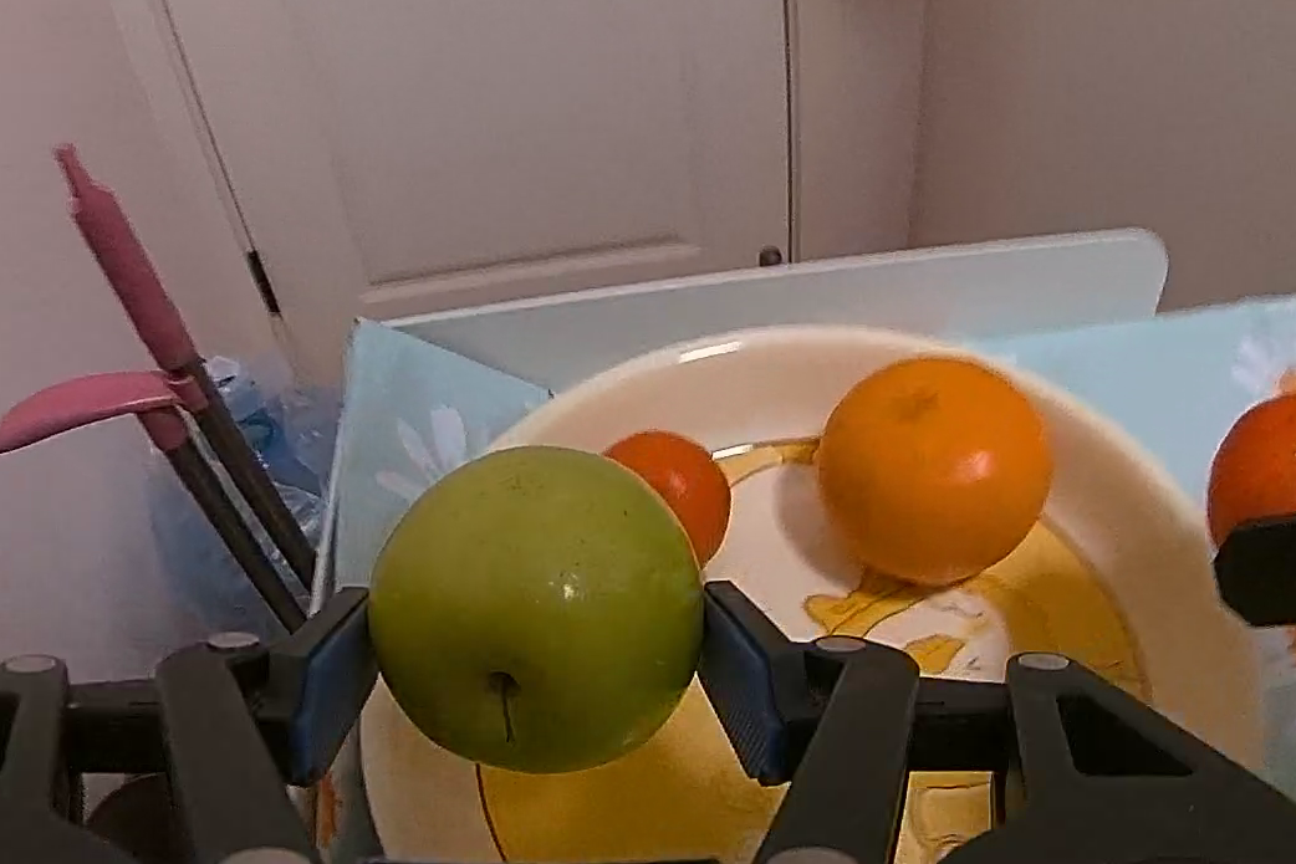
### The cream bowl @ (x=1157, y=495) stays put; if you carried the green apple there, would you move it right or left across the image?
Right.

### Is the green apple over 11 cm wide? (yes/no)
No.

### Is the cream bowl @ (x=1157, y=495) at a smaller or larger distance from the camera than the green apple? Say closer or farther.
Farther.

